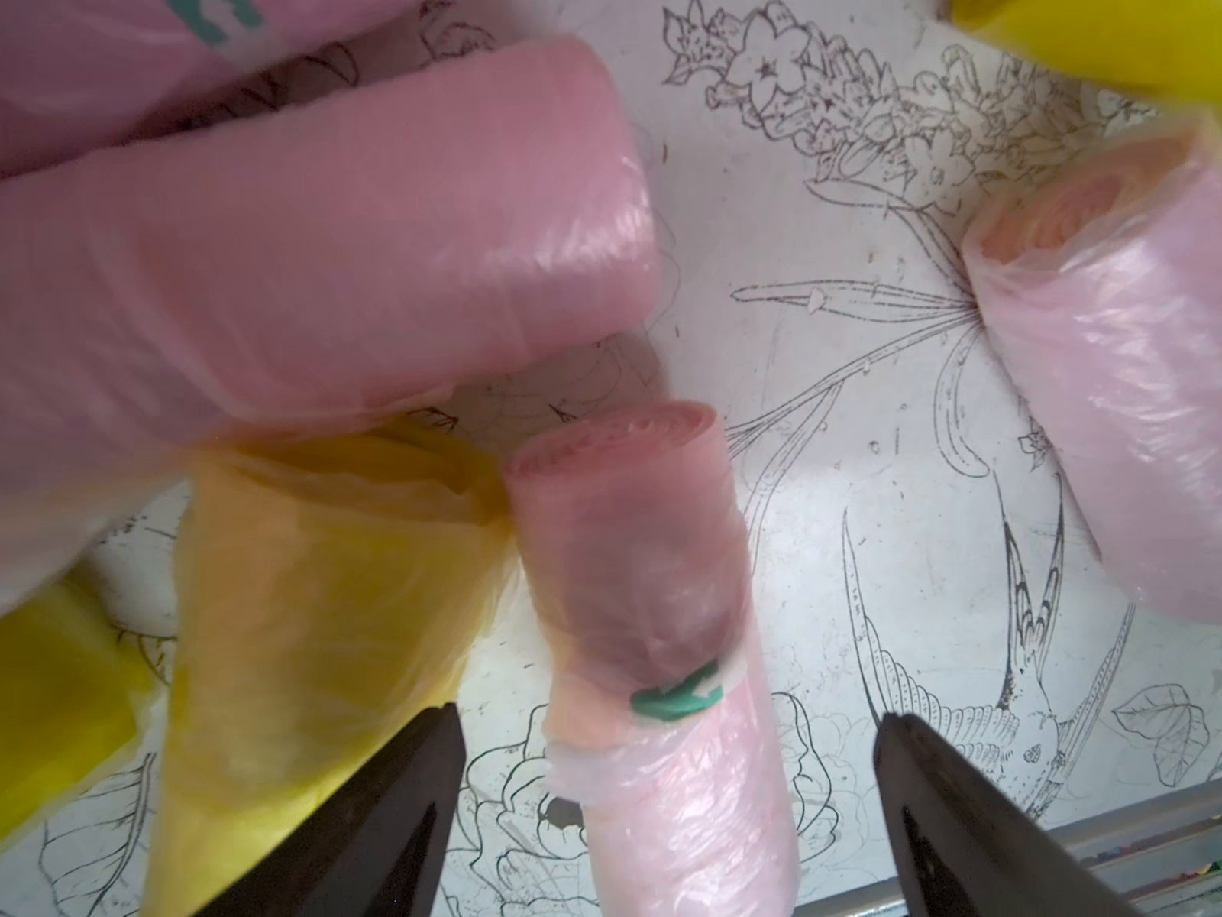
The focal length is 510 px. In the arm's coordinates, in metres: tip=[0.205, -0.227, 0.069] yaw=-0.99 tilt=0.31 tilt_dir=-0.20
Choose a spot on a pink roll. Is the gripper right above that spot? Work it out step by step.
Pink roll: at (645, 604)
Where the gripper would land: (661, 693)
Error right in the picture ≈ -0.003 m
Error up in the picture ≈ 0.019 m
Picture right, in the arm's axes = (cos(yaw), sin(yaw)) = (cos(-0.99), sin(-0.99)) = (0.549, -0.836)
Picture up, in the arm's axes = (-sin(yaw), cos(yaw)) = (0.836, 0.549)
Move = error right · picture right + error up · picture up = -0.003 · (0.549, -0.836) + 0.019 · (0.836, 0.549) = (0.014, 0.013) m
Goal = tip + move = (0.205, -0.227) + (0.014, 0.013) = (0.219, -0.214) m
Distance to move = √(0.014² + 0.013²) = 0.019 m
Lined up (within 0.02 m)? 0.019 < 0.02, so yes
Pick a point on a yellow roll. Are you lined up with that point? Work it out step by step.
Yellow roll: at (321, 604)
Where the gripper would land: (661, 693)
Error right in the picture ≈ -0.058 m
Error up in the picture ≈ 0.028 m
Picture right, in the arm's axes = (cos(yaw), sin(yaw)) = (cos(-0.99), sin(-0.99)) = (0.549, -0.836)
Picture up, in the arm's axes = (-sin(yaw), cos(yaw)) = (0.836, 0.549)
Move = error right · picture right + error up · picture up = -0.058 · (0.549, -0.836) + 0.028 · (0.836, 0.549) = (-0.008, 0.064) m
Goal = tip + move = (0.205, -0.227) + (-0.008, 0.064) = (0.197, -0.163) m
Distance to move = √((-0.008)² + 0.064²) = 0.064 m
Lined up (within 0.02 m)? 0.064 ≥ 0.02, so no
